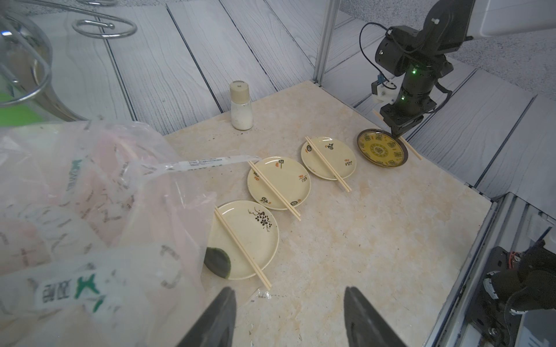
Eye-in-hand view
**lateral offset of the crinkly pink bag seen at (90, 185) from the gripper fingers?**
Left 6.0 in.

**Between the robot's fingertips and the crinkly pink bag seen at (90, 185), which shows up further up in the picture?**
The crinkly pink bag seen at (90, 185).

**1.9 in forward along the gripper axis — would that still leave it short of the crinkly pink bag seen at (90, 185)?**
Yes.

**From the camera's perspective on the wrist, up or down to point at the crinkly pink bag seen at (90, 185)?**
Up.

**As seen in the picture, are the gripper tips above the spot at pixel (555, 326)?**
Yes.

